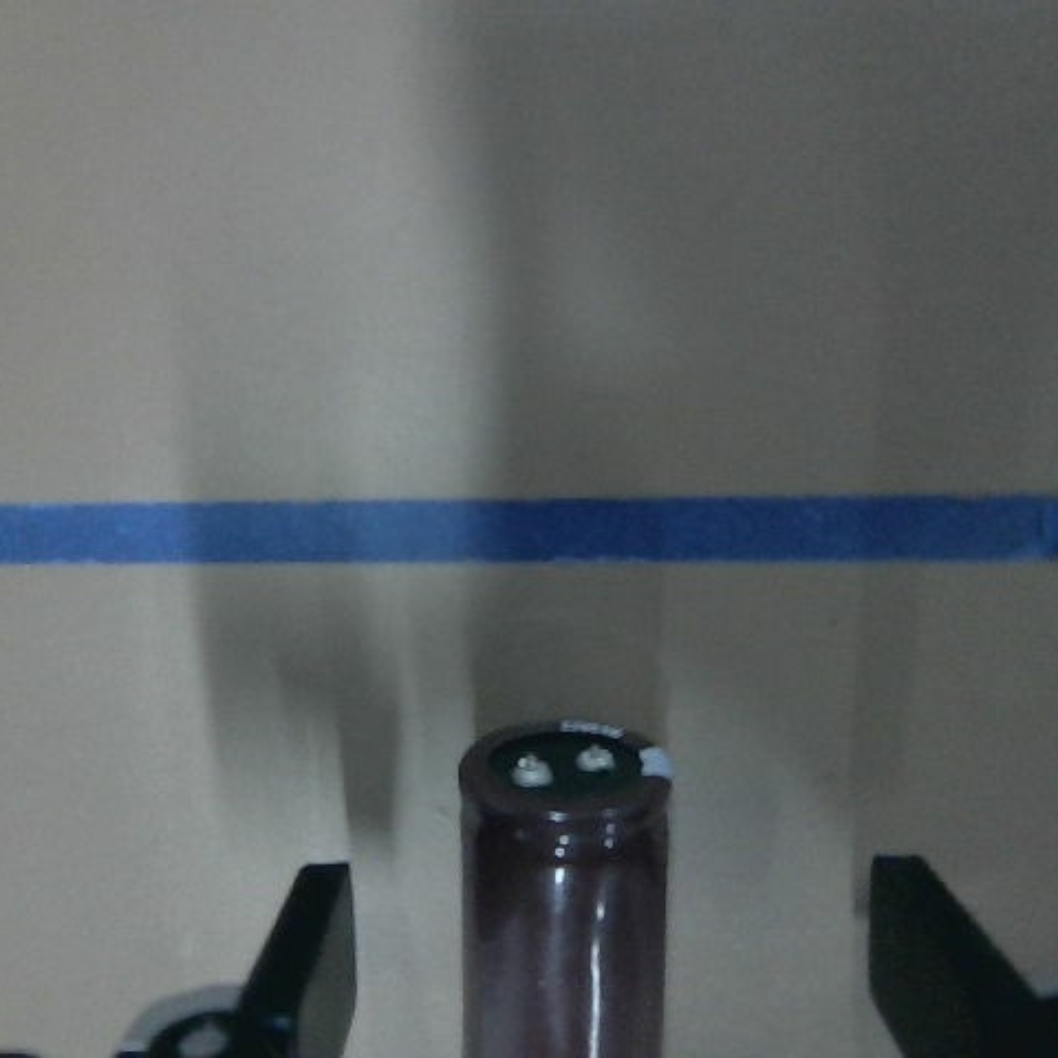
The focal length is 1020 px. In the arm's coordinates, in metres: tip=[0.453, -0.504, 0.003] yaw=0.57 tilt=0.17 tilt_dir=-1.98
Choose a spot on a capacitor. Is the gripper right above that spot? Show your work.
Capacitor: at (560, 799)
Going straight down, the gripper lands at: (605, 898)
Offset right in the picture ≈ -0.006 m
Offset up in the picture ≈ 0.023 m
Picture right, in the arm's axes = (cos(yaw), sin(yaw)) = (cos(0.57), sin(0.57)) = (0.842, 0.540)
Picture up, in the arm's axes = (-sin(yaw), cos(yaw)) = (-0.540, 0.842)
Move = offset right * picture right + offset up * picture up = -0.006 * (0.842, 0.540) + 0.023 * (-0.540, 0.842) = (-0.017, 0.016) m
New position = tip + move = (0.453, -0.504) + (-0.017, 0.016) = (0.436, -0.488) m
Distance to move = sqrt((-0.017)^2 + 0.016^2) = 0.023 m
Lined up (within 0.02 m)? 0.023 >= 0.02, so no
